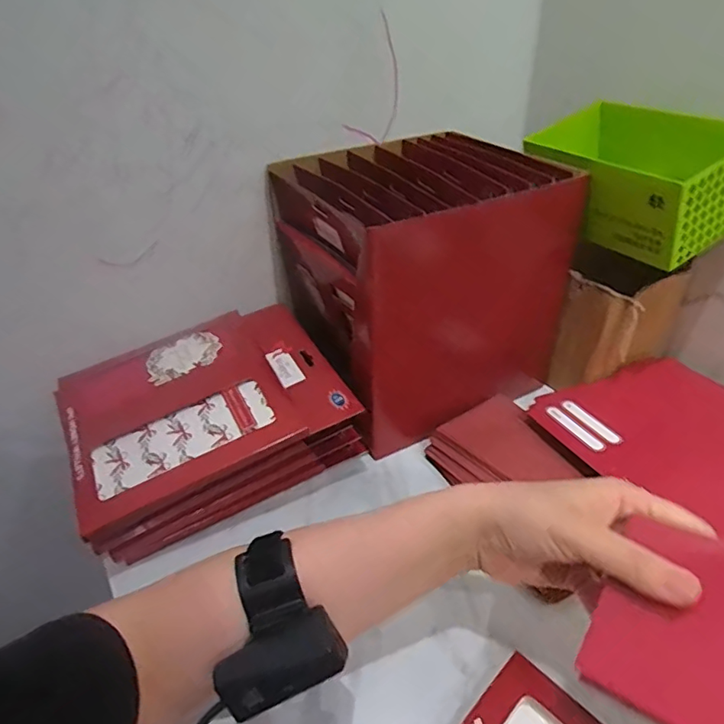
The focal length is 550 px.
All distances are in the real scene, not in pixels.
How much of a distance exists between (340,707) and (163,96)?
503mm

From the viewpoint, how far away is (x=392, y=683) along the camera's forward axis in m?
0.37

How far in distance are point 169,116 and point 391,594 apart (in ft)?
1.48

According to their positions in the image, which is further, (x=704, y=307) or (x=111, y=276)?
(x=704, y=307)

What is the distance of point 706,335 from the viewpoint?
578 mm

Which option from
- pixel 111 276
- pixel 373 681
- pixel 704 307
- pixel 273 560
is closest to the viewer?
pixel 273 560

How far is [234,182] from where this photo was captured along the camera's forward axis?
0.54 meters

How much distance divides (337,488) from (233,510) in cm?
9.9

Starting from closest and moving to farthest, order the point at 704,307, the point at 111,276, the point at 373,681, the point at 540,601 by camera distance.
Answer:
the point at 373,681, the point at 540,601, the point at 111,276, the point at 704,307

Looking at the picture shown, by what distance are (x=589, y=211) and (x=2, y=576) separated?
0.74 metres

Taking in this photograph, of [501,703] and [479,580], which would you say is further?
[479,580]

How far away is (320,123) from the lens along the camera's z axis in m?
0.63

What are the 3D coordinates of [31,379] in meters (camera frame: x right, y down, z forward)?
(-0.324, 0.018, 0.535)

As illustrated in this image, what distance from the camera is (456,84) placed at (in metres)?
0.74

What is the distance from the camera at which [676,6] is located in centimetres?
49.9

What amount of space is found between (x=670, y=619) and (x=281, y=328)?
40.7 centimetres

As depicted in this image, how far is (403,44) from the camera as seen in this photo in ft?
2.17

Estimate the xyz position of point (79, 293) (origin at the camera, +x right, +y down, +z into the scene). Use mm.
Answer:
(-262, -63, 507)

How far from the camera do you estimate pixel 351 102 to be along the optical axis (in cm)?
63.4

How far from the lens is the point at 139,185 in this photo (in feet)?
1.77

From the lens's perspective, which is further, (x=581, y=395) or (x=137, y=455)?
(x=581, y=395)

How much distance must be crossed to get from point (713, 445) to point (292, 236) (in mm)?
432

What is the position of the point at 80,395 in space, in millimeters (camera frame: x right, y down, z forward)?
(-259, 31, 502)
